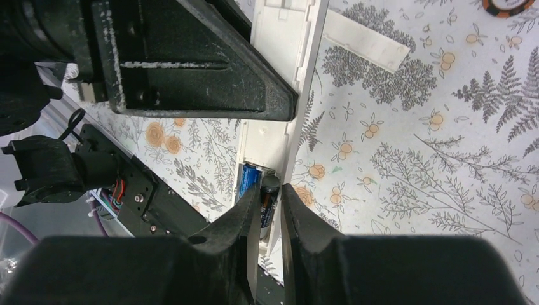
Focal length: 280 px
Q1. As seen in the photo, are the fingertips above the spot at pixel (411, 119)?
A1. no

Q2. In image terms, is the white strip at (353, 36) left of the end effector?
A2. no

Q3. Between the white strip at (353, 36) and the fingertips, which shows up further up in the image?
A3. the white strip at (353, 36)

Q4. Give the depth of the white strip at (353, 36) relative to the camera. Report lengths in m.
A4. 0.300 m

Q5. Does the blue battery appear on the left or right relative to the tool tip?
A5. left

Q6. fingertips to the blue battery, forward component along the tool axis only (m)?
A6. 0.007 m

